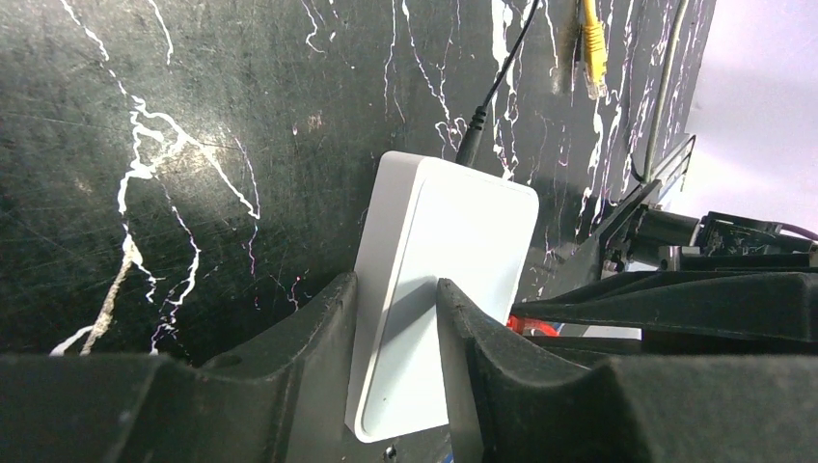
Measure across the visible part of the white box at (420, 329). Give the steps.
Real span ≈ 10.3 cm
Edges: (391, 437), (464, 166)
Span in the image = √((464 − 391)² + (437 − 166)²) = 281 px
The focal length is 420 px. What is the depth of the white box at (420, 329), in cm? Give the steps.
Distance from the camera = focal length × real span ÷ span in the image = 420 × 10.3 ÷ 281 = 15.4 cm
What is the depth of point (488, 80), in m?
0.186
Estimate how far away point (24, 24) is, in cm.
7.3
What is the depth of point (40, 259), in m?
0.083
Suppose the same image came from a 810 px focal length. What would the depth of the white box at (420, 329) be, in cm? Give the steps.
Distance from the camera = focal length × real span ÷ span in the image = 810 × 10.3 ÷ 281 = 29.7 cm
